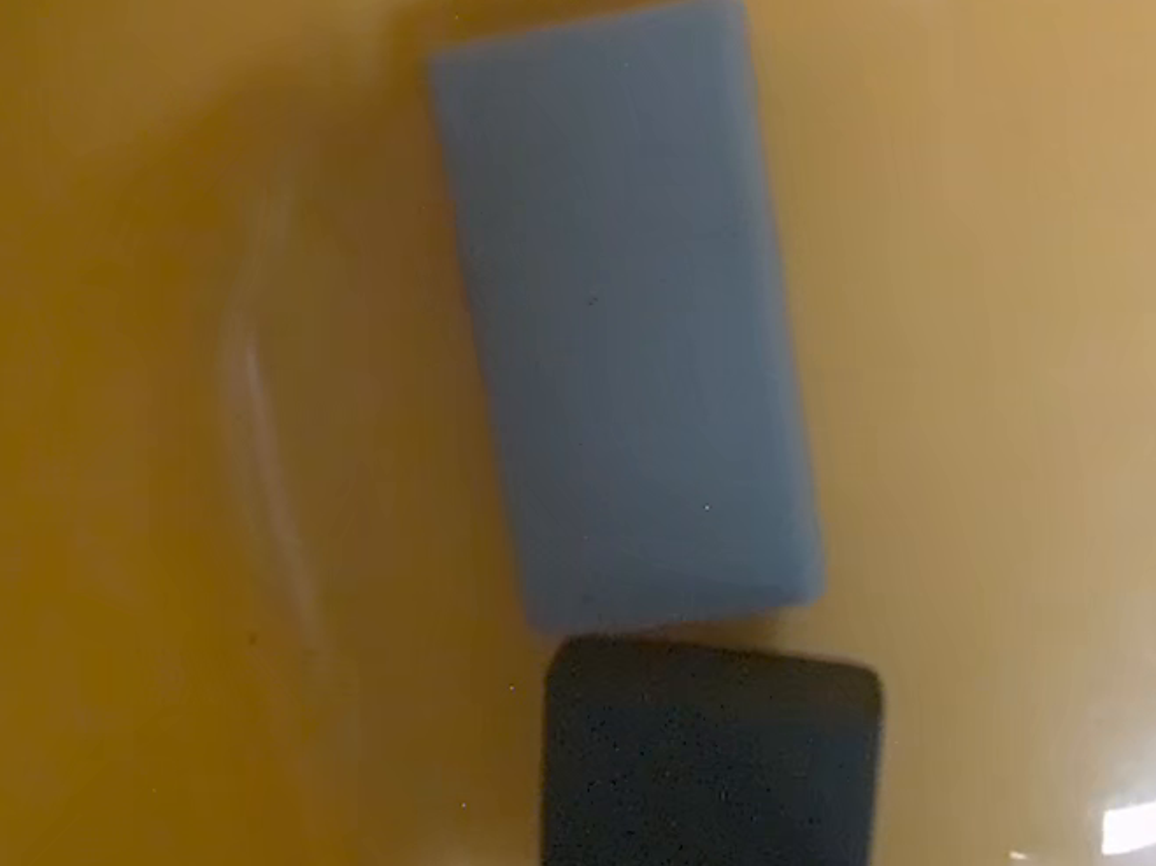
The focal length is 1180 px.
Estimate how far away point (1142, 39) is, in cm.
8.9
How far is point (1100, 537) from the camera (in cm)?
9.7
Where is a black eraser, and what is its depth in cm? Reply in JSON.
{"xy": [704, 852], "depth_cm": 8.1}
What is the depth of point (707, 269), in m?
0.088
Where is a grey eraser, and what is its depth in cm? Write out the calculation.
Position in the image: (621, 312)
Opposite edges: (475, 347), (784, 294)
Apparent size = sqrt((784 - 475)^2 + (347 - 294)^2) = 314 px
Real size: about 2.4 cm
Distance from the camera = focal length * real size / apparent size = 1180 * 2.4 / 314 = 9.0 cm
